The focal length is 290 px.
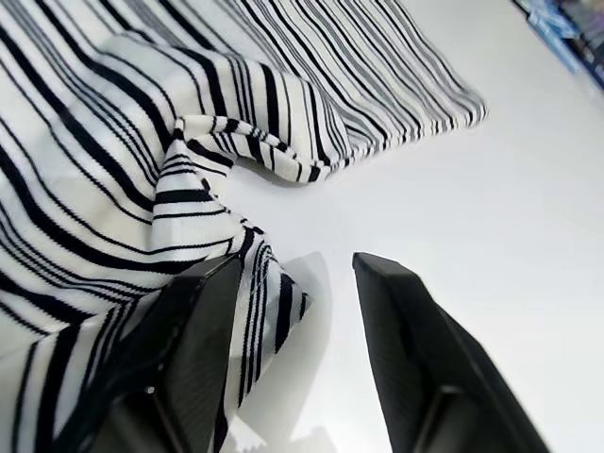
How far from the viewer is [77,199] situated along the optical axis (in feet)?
0.29

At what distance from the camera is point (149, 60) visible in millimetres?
107

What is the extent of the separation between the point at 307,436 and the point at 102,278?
0.277ft

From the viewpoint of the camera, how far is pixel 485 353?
5.9 cm

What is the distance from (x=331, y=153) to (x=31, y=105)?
0.393 ft

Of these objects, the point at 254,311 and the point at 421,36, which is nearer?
the point at 254,311

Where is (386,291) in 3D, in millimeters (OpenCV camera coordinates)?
(21, 12, 71)

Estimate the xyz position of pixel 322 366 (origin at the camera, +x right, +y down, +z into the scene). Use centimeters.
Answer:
(0.8, 4.7, 10.7)

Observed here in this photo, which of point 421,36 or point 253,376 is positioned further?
point 421,36

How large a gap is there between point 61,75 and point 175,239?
0.262ft

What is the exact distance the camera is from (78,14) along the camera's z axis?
0.399ft

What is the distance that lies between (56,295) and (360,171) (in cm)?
13.5

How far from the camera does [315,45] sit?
184mm

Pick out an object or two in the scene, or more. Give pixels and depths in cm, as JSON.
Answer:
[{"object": "rumpled sleeve", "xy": [245, 142], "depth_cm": 12.1}]

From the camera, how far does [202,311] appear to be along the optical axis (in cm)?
6.9

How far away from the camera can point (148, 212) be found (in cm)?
10.0

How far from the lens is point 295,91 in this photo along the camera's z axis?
13.5 centimetres

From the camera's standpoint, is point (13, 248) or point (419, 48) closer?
point (13, 248)
